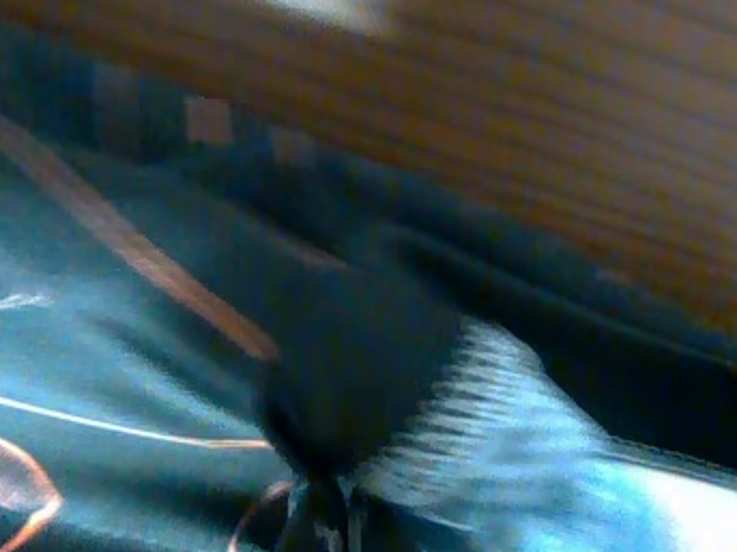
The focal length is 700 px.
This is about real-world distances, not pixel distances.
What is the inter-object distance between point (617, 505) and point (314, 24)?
88 millimetres

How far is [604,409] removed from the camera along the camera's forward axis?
110 mm

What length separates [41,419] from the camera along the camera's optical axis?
117 millimetres

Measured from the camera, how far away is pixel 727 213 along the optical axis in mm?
102

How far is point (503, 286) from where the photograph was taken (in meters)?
0.106

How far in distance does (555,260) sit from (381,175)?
29mm

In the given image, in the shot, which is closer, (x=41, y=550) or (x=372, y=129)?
(x=372, y=129)

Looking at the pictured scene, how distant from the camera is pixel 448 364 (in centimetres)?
10.3

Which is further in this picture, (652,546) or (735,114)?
(652,546)

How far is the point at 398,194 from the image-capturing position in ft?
0.336

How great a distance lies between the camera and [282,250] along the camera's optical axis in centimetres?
10.2

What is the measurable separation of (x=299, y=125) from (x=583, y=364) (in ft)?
0.186

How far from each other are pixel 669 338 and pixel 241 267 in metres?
0.067

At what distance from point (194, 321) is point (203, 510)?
40 mm

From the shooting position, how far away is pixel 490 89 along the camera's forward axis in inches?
3.78

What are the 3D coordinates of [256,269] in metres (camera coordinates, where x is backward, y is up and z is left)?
(-0.103, 0.001, 0.017)

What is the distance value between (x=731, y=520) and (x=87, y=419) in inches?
4.33

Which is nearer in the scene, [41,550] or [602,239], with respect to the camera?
[602,239]

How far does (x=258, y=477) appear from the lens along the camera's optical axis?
119mm

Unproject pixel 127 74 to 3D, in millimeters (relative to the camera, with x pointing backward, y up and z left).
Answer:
(-97, 29, 34)

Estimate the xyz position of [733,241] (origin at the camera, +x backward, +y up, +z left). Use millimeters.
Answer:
(-104, 5, -54)
